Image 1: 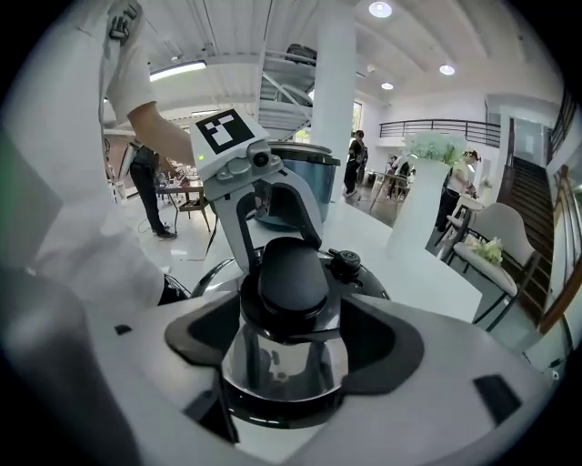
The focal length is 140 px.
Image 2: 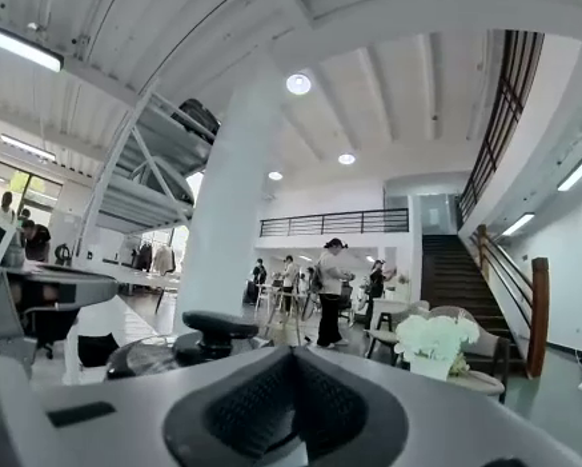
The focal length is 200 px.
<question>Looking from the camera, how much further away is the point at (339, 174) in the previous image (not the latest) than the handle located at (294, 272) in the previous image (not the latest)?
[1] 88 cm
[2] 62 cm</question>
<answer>[1] 88 cm</answer>
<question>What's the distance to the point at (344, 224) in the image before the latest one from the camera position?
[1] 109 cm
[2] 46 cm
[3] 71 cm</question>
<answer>[2] 46 cm</answer>
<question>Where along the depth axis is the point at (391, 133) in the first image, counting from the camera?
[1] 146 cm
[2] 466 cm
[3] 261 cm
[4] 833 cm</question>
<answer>[2] 466 cm</answer>
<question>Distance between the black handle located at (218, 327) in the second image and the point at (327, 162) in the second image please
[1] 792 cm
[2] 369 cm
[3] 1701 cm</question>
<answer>[1] 792 cm</answer>
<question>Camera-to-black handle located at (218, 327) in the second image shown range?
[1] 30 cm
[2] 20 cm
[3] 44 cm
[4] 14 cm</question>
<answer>[2] 20 cm</answer>
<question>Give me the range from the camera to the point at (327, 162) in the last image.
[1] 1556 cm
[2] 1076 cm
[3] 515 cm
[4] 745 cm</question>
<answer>[4] 745 cm</answer>
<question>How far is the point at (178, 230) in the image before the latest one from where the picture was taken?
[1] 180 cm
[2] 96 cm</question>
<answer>[1] 180 cm</answer>
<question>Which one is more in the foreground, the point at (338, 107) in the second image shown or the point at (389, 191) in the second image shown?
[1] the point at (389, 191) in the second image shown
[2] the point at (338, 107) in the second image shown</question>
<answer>[2] the point at (338, 107) in the second image shown</answer>
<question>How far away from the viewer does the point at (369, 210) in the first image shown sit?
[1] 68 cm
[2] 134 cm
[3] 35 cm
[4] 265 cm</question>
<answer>[4] 265 cm</answer>
